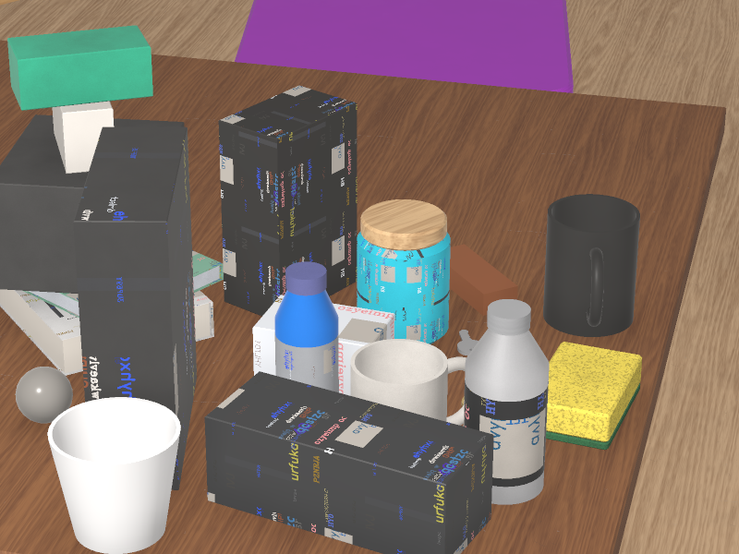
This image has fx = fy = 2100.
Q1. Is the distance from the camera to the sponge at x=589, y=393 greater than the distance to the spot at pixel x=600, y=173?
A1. No

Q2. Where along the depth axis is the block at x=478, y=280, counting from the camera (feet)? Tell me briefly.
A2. Its depth is about 5.8 ft.

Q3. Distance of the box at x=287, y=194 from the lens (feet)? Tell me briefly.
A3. Somewhere near 5.5 ft.

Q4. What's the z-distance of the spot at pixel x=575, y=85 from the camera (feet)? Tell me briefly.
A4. The spot at pixel x=575, y=85 sits about 12.8 ft away.

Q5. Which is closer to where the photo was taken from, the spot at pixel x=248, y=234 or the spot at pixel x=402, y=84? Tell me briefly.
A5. The spot at pixel x=248, y=234.

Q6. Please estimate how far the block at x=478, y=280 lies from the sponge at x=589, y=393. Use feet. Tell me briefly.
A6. Straight line: 0.7 ft.

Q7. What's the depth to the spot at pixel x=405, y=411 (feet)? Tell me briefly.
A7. I'd say 4.8 ft.

